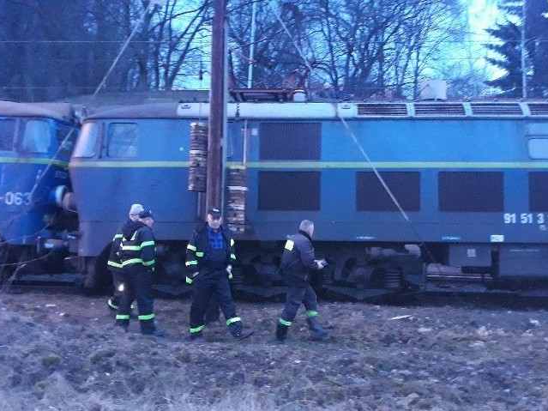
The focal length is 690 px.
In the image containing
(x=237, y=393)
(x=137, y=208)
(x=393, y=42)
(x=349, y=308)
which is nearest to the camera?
(x=237, y=393)

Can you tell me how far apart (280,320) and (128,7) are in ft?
73.4

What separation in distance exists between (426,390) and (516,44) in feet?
76.9

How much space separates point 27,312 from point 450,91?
68.2ft

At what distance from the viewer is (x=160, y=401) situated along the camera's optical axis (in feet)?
20.2

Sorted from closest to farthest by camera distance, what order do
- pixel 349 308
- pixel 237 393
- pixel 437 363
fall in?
pixel 237 393 → pixel 437 363 → pixel 349 308

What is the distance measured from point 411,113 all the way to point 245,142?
9.50 feet

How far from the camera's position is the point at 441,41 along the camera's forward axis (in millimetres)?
26695

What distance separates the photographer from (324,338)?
29.1 feet

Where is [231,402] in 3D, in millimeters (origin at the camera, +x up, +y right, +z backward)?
(-1696, -368, -5924)

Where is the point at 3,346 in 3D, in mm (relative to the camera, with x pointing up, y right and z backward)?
(-1491, -2860, -7408)

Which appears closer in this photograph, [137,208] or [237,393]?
[237,393]

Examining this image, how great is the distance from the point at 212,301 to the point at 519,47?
69.8 ft

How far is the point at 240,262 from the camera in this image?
12.1 metres

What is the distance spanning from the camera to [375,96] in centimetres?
2289

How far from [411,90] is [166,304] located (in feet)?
54.0

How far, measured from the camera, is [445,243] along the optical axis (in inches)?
459

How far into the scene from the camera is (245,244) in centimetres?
1199

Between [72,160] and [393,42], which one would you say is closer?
[72,160]

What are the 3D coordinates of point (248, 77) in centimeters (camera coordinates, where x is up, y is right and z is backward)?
(429, -86, -2309)

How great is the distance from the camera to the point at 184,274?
11.9m

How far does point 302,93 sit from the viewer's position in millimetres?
12419

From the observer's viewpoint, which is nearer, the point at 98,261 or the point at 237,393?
the point at 237,393
